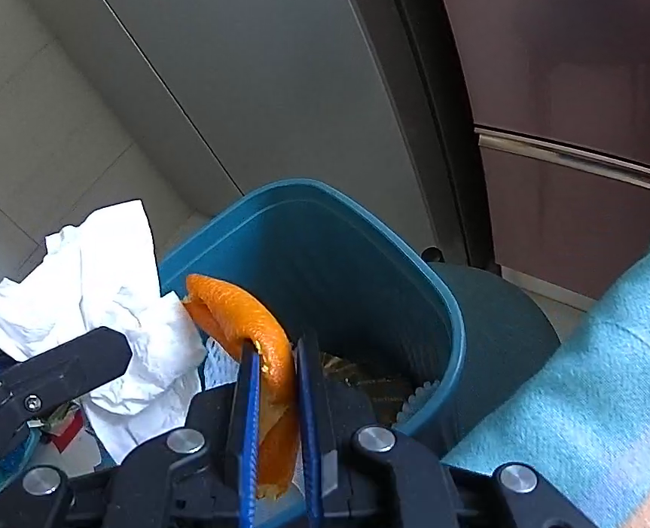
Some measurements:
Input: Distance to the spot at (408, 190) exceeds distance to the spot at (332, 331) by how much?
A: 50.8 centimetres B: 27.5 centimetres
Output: B
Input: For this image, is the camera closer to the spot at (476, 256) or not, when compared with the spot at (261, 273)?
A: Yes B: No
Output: B
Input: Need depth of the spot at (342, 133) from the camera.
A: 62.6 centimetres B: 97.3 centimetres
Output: A
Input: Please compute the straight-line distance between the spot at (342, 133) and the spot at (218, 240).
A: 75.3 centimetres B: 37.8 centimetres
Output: B
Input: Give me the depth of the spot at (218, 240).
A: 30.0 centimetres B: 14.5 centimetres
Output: A
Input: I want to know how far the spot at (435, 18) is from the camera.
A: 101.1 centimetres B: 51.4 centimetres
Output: B
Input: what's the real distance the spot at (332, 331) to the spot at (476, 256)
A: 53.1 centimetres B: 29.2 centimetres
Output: A
